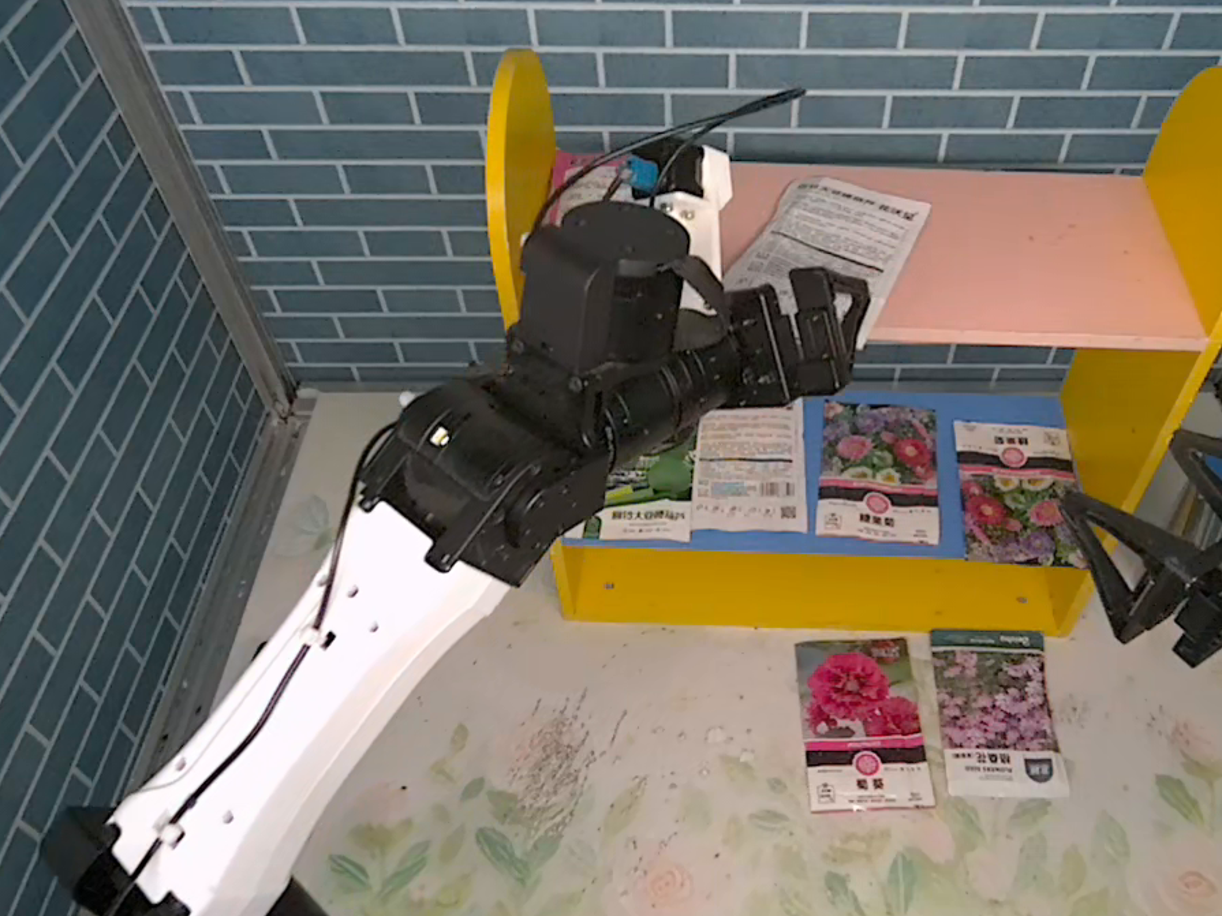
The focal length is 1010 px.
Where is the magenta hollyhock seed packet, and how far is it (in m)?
(858, 695), 0.972 m
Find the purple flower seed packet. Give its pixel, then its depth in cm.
(993, 688), 96.4 cm
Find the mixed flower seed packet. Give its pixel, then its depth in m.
(877, 464), 0.968 m
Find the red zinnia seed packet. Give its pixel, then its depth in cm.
(1019, 488), 95.3 cm
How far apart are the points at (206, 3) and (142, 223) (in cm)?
22.4
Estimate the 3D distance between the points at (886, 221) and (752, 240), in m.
0.11
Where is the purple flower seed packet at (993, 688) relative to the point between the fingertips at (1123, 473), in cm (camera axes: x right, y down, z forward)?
3.6, 20.5, 40.2
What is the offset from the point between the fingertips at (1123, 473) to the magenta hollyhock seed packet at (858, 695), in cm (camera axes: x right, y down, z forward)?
-9.2, 21.4, 41.1
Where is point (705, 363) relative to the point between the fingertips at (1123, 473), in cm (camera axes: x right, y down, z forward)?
-23.3, -5.6, -4.7
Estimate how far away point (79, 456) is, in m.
0.89
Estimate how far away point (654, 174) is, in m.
0.52
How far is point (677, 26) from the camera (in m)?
0.92
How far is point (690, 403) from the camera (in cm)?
50.7
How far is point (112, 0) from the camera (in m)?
0.89
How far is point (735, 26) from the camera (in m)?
0.92
